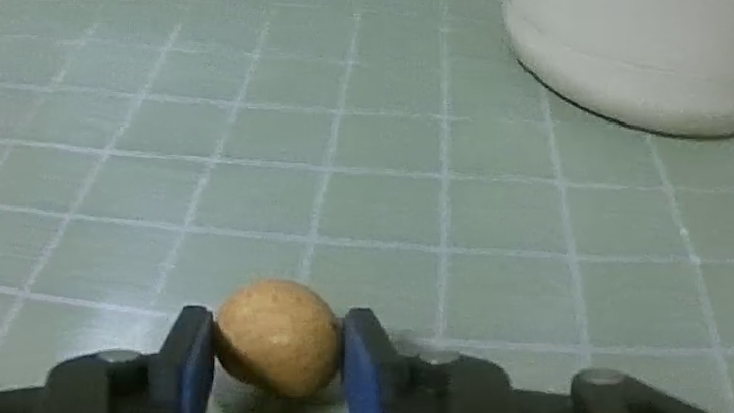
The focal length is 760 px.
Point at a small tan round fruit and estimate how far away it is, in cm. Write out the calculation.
Pixel: (276, 329)
Opposite edges: (259, 386), (298, 285)
Span in pixels = √((298 − 259)² + (386 − 285)²) = 108 px
Real span ≈ 2.0 cm
Distance = focal length × real span / span in pixels = 760 × 2.0 / 108 = 14.1 cm
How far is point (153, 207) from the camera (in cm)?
23.2
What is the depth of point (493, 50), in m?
0.31
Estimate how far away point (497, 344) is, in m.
0.18
